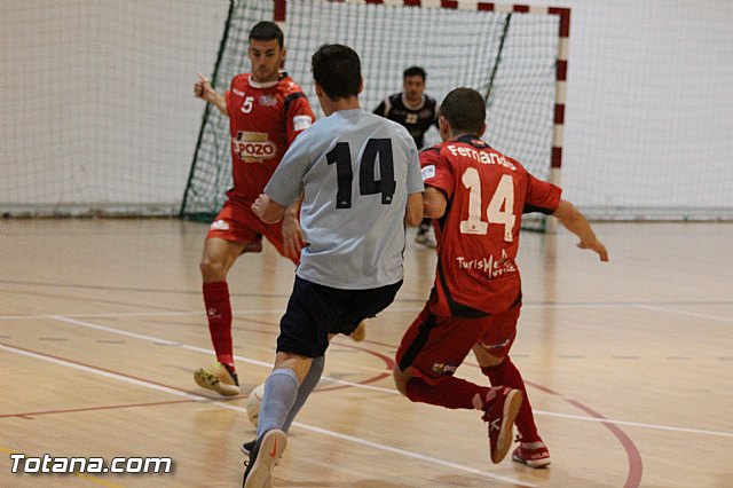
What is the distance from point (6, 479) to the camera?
834cm

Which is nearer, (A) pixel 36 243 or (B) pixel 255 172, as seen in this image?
(B) pixel 255 172

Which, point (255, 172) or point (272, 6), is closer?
point (255, 172)

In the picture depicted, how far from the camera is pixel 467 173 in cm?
915

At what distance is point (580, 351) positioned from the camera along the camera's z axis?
48.1ft

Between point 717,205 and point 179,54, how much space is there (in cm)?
927

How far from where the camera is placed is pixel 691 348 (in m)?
15.1

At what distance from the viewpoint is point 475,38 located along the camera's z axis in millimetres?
31219

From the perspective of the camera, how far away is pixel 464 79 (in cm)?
3116

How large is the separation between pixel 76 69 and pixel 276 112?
51.5ft

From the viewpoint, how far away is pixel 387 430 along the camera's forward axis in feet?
34.2

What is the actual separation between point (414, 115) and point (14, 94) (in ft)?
15.2

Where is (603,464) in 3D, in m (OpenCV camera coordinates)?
(0.93, 0.87, 9.56)

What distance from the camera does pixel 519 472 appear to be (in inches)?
369

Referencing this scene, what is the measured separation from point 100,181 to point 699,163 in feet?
31.4

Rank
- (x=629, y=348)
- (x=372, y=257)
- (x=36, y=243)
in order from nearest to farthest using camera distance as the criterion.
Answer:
(x=372, y=257)
(x=629, y=348)
(x=36, y=243)

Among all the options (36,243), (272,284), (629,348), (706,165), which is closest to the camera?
(629,348)

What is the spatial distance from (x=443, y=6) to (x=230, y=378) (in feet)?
48.7

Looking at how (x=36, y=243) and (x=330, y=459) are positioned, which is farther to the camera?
(x=36, y=243)

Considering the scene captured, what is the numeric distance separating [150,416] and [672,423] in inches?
94.2

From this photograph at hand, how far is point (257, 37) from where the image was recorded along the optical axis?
11891 mm

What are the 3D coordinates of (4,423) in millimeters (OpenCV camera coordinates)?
(-1496, 740, 9984)

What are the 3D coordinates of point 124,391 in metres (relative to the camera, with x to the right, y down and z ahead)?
(-1.15, 0.70, 11.52)
